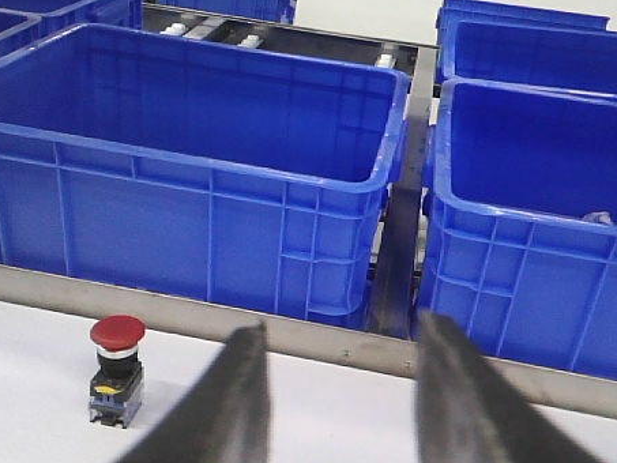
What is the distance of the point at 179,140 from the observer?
2.915 ft

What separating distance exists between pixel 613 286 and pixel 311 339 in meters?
0.26

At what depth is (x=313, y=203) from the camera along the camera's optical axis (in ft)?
1.82

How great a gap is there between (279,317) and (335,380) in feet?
0.25

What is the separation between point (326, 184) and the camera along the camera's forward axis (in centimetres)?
53.9

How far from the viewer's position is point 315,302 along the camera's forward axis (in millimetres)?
612

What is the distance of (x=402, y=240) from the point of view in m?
0.73

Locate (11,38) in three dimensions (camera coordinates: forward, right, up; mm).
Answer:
(793, -348, 227)

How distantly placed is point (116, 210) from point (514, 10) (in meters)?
1.40

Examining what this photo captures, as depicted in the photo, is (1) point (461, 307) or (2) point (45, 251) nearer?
(1) point (461, 307)

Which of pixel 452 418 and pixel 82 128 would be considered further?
pixel 82 128

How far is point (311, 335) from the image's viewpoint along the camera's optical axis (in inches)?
24.26

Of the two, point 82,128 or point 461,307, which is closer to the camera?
point 461,307

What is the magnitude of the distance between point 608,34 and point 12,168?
2.868ft

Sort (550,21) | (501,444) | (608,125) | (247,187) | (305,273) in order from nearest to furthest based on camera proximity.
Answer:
1. (501,444)
2. (247,187)
3. (305,273)
4. (608,125)
5. (550,21)

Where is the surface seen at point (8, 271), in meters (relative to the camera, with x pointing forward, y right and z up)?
(0.658, -0.285, -0.037)

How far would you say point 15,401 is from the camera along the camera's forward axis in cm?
54.1

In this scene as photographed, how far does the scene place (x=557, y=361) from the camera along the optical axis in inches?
23.14

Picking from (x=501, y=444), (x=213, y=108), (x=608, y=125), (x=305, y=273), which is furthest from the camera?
(x=213, y=108)

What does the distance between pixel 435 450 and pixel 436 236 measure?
0.48 m

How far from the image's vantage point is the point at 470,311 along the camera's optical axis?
0.58m

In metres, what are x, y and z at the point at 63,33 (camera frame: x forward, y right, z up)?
(0.809, -0.295, 0.239)

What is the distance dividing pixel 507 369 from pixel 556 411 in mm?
53
